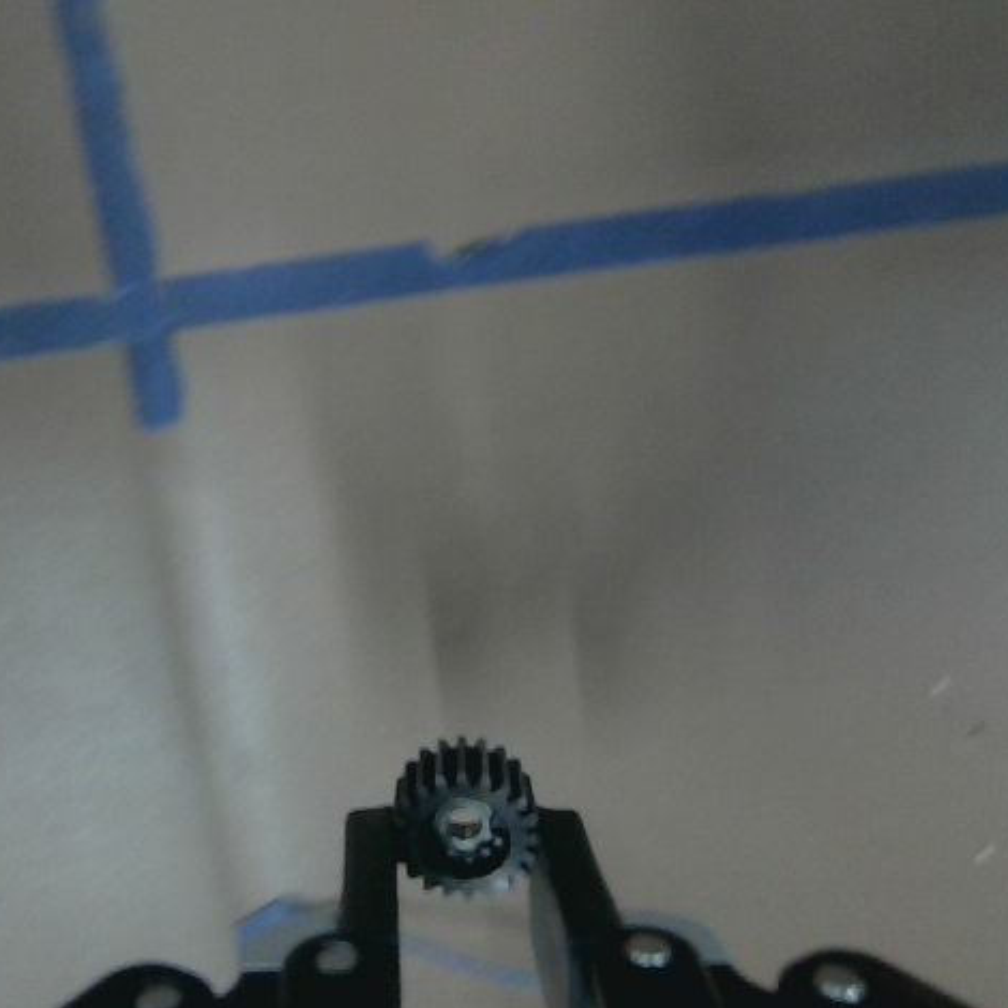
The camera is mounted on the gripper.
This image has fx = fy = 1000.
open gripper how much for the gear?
approximately 2.1 centimetres

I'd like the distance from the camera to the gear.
approximately 14.8 centimetres

